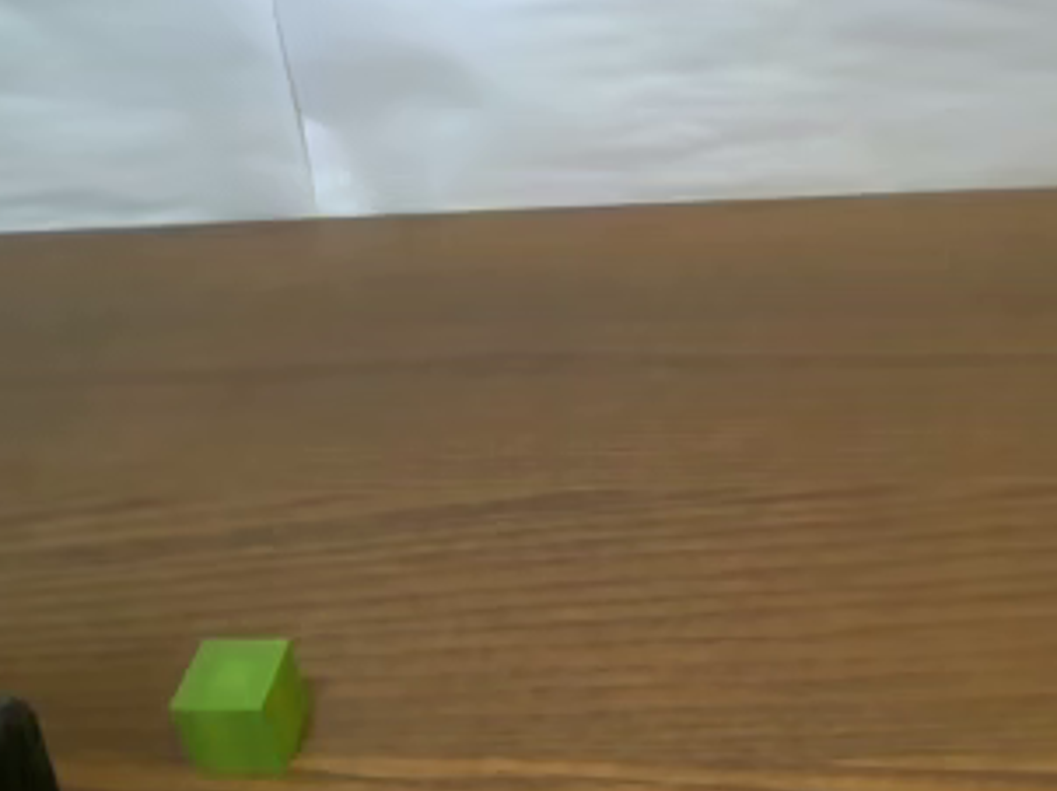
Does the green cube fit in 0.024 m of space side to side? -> no
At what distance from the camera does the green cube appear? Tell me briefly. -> 0.308 m.
